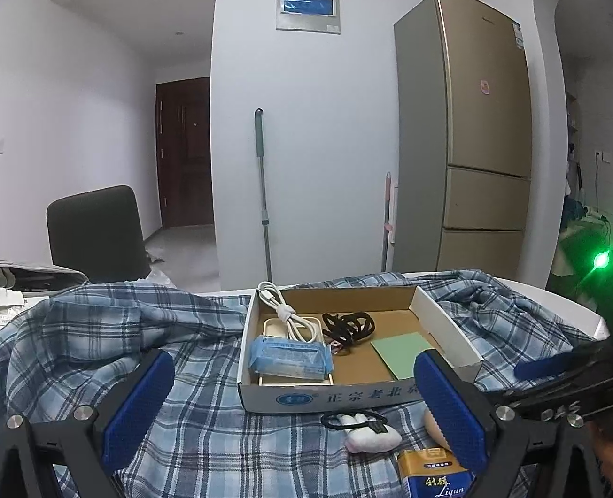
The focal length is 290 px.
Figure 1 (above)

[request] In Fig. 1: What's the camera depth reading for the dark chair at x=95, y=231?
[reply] It's 788 millimetres away.
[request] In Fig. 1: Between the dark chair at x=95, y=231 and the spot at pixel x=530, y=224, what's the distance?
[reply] Just about 2002 millimetres.
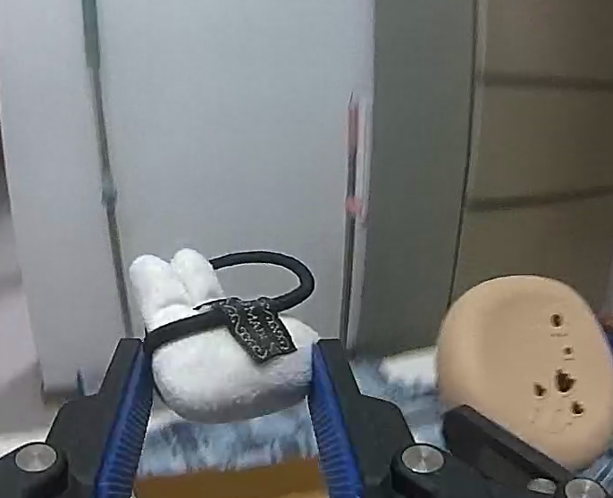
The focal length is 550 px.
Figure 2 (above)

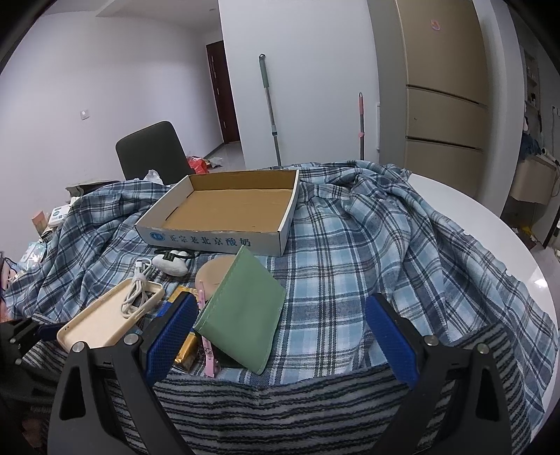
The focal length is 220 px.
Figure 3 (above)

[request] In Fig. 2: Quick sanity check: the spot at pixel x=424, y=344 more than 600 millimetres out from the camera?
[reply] Yes.
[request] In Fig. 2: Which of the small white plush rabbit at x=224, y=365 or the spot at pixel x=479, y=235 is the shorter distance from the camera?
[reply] The small white plush rabbit at x=224, y=365 is closest.
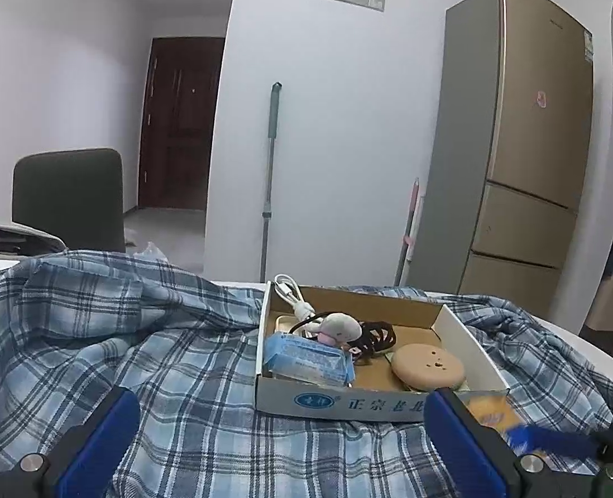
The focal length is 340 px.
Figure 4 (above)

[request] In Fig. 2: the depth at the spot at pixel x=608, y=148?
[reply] The camera is 1142 millimetres from the spot at pixel x=608, y=148.
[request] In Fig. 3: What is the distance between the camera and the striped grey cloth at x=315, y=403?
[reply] It's about 103 millimetres away.
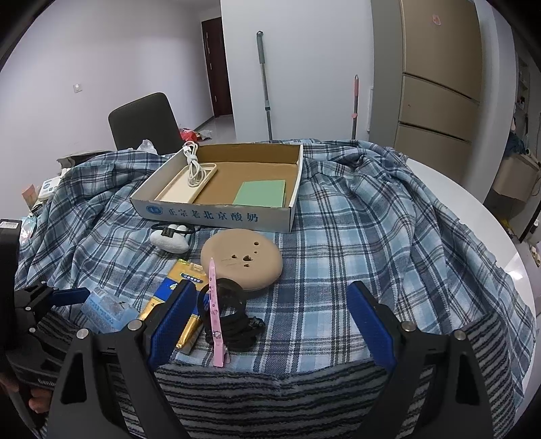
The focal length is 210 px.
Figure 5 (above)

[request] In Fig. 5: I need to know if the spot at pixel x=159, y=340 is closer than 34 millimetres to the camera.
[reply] No.
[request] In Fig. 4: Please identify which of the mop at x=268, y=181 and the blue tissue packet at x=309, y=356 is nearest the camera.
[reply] The blue tissue packet is closest.
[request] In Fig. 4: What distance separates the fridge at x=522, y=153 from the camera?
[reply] The fridge at x=522, y=153 sits about 988 millimetres away.
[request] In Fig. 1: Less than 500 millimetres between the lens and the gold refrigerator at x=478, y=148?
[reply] No.
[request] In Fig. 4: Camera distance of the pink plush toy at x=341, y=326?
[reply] Its depth is about 306 millimetres.
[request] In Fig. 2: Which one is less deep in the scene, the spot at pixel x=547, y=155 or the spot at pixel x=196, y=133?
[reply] The spot at pixel x=547, y=155, it seems.
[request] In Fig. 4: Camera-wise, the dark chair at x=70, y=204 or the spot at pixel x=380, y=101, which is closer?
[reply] The closer one is the dark chair at x=70, y=204.
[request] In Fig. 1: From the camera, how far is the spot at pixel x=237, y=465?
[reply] I'd estimate 174 millimetres.
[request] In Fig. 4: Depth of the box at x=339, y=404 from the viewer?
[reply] The camera is 255 millimetres from the box at x=339, y=404.
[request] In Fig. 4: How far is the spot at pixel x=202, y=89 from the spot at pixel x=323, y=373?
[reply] About 4004 millimetres.
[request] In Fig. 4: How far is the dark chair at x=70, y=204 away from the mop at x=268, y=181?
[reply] roughly 799 millimetres
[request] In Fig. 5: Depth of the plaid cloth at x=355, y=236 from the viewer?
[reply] The plaid cloth at x=355, y=236 sits about 238 millimetres away.
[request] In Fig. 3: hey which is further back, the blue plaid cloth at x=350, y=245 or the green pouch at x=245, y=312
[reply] Probably the blue plaid cloth.
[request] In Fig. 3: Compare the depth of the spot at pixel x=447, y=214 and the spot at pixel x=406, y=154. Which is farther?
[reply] The spot at pixel x=406, y=154 is farther.
